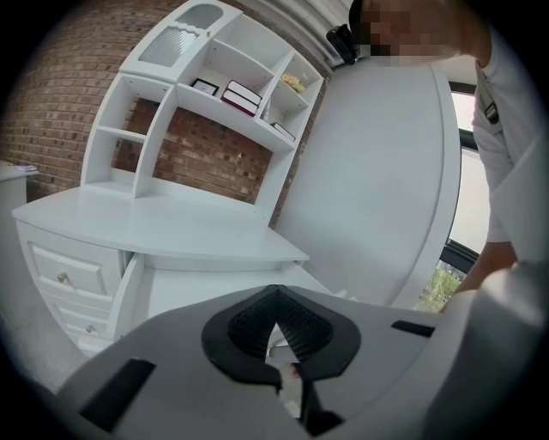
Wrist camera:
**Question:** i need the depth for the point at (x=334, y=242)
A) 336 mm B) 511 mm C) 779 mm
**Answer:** C

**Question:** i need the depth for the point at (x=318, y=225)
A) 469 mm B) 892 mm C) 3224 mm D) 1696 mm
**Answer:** B

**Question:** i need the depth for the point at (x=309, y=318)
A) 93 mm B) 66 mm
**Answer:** B

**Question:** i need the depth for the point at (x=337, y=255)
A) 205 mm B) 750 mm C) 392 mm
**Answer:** B

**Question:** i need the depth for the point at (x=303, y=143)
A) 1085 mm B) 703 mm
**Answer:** A

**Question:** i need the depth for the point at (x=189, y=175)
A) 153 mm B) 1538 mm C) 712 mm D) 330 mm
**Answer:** C

